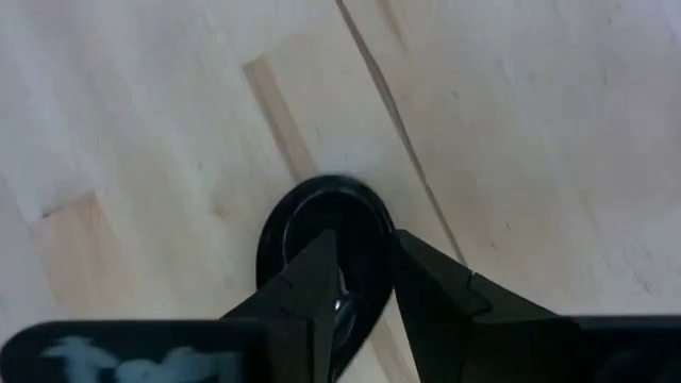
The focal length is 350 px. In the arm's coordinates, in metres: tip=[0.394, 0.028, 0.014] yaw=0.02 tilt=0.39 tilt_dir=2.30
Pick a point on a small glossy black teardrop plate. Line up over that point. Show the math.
Small glossy black teardrop plate: at (364, 236)
Where the gripper would land: (379, 238)
Error right in the image ≈ -0.005 m
Error up in the image ≈ 0.000 m
Image right, in the arm's axes = (cos(yaw), sin(yaw)) = (cos(0.02), sin(0.02)) = (1.000, 0.020)
Image up, in the arm's axes = (-sin(yaw), cos(yaw)) = (-0.020, 1.000)
Move = error right × image right + error up × image up = -0.005 × (1.000, 0.020) + 0.000 × (-0.020, 1.000) = (-0.005, 0.000) m
Target = tip + move = (0.394, 0.028) + (-0.005, 0.000) = (0.389, 0.028) m
Length of the move = √((-0.005)² + 0.000²) = 0.005 m
Lined up before moving (within 0.02 m)? 0.005 < 0.02, so yes
